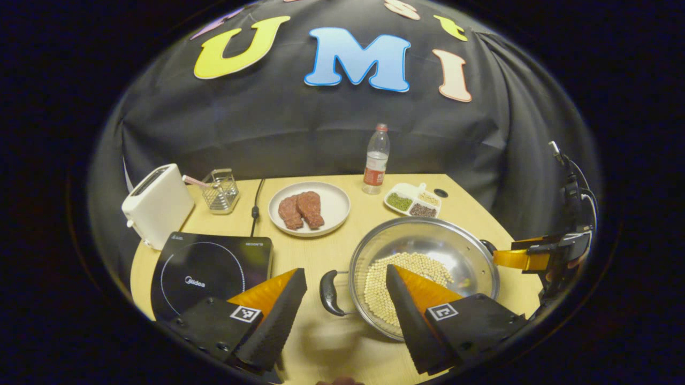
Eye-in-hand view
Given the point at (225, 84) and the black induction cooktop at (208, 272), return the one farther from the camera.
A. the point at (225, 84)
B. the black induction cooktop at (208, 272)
A
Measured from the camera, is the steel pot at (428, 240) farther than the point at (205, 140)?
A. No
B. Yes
A
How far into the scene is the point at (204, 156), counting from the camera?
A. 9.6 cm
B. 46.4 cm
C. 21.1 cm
B
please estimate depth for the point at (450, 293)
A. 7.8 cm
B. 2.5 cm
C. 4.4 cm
A
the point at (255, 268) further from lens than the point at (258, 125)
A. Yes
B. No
B
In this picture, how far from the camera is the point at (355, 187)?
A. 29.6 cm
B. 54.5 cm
B
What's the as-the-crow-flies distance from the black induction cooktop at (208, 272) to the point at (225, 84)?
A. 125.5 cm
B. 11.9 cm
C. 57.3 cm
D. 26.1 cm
C
